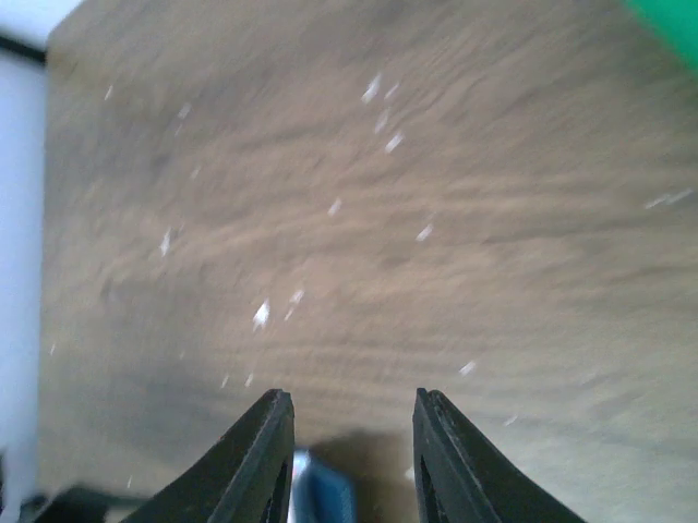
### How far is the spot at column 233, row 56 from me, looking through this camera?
391 millimeters.

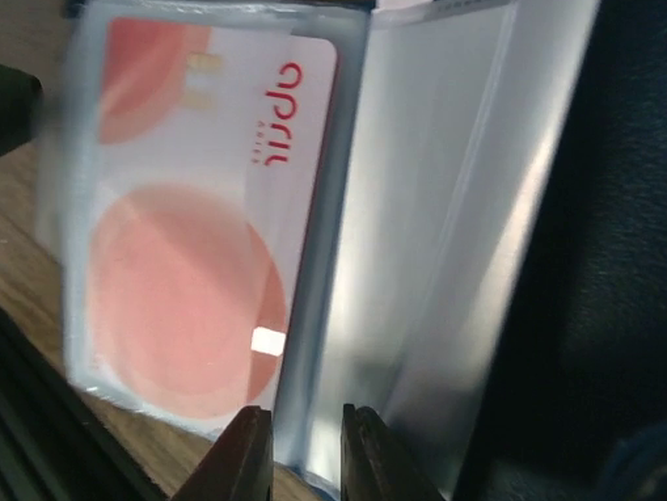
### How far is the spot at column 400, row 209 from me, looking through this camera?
85 millimeters.

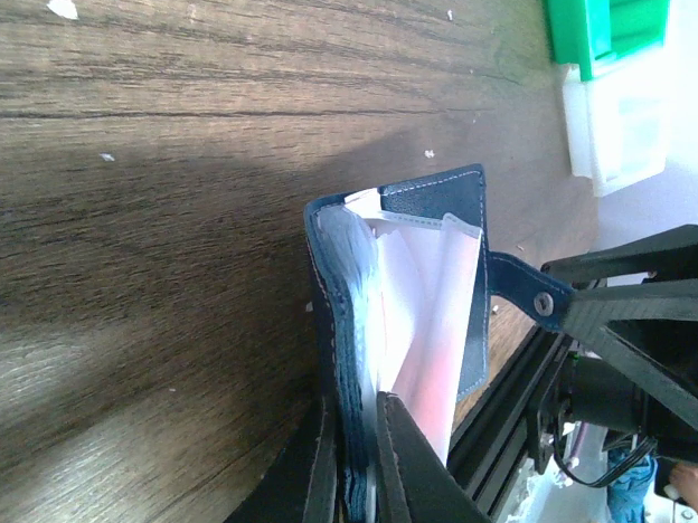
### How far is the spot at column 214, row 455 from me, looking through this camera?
123 millimeters.

